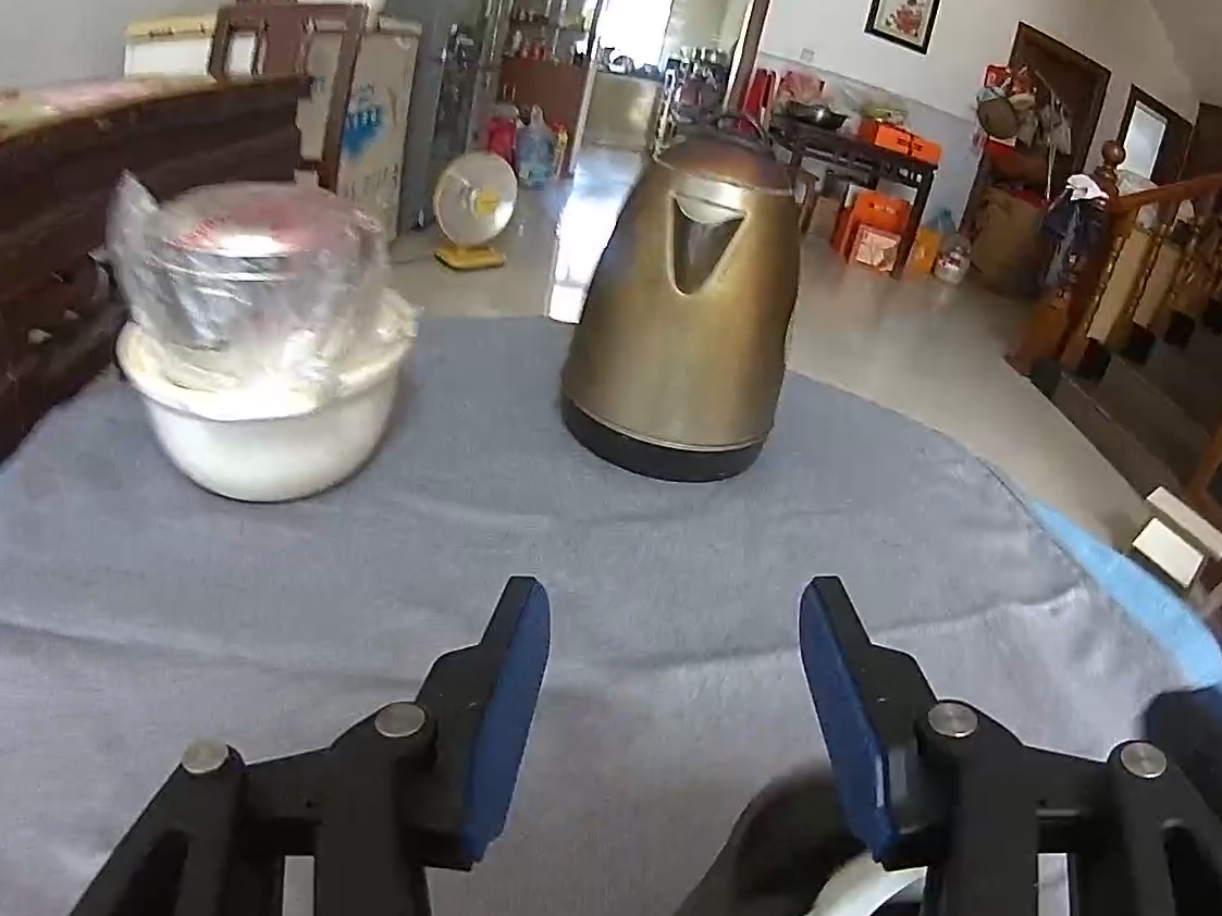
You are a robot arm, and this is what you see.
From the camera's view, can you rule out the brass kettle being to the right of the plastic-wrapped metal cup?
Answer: no
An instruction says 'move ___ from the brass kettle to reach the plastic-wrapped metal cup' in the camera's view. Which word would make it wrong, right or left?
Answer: right
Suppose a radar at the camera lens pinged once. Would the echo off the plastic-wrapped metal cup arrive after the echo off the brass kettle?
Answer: no
